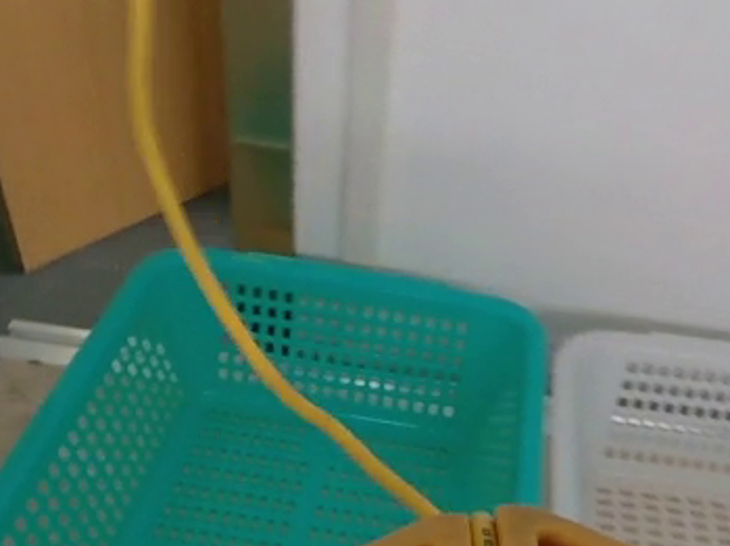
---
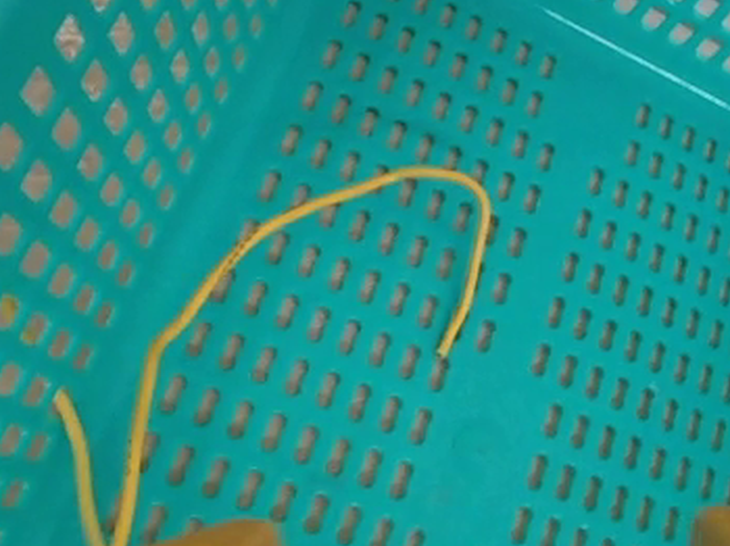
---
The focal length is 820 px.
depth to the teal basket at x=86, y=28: 143 millimetres
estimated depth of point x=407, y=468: 216 millimetres
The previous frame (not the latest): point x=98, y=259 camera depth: 1774 millimetres
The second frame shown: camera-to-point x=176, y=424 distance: 204 millimetres
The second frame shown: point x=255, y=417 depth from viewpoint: 209 millimetres
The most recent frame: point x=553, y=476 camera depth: 221 millimetres
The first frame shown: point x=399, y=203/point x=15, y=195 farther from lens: Point x=15, y=195
